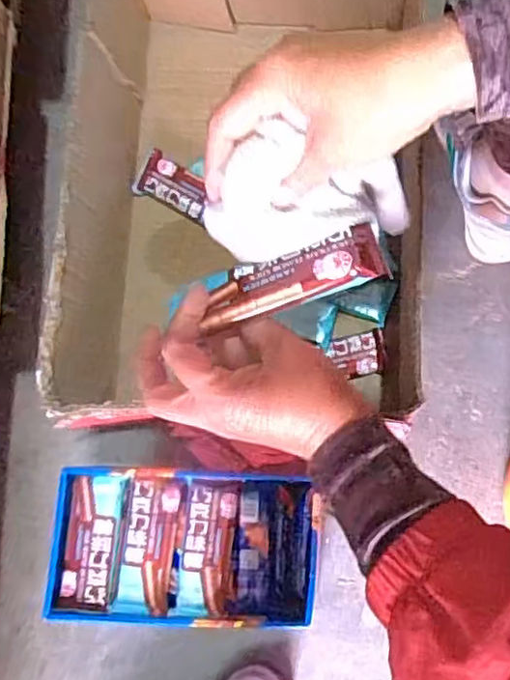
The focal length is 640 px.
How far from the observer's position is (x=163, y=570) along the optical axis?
0.60 meters

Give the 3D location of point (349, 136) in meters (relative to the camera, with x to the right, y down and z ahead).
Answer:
(0.045, -0.093, 0.291)

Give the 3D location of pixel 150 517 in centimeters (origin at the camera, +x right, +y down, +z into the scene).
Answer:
(-8.9, 16.3, 61.3)

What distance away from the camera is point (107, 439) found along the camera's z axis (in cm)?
72.1

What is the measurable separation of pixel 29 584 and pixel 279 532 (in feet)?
0.90

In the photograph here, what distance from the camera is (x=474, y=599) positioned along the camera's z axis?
261 millimetres

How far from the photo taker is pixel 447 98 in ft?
0.88

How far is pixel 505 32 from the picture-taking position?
251mm

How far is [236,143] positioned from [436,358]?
42.9 centimetres

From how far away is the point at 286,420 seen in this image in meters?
0.33

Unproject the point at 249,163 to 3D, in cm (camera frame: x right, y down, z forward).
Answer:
(0.0, -8.9, 33.0)

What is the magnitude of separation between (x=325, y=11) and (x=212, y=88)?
157 millimetres

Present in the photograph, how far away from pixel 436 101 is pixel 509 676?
24.2 centimetres

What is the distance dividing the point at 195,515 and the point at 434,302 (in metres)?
0.33

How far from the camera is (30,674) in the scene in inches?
26.66

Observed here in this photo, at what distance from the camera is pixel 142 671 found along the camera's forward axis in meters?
0.67

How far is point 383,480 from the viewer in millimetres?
307

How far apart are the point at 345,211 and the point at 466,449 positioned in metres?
0.39
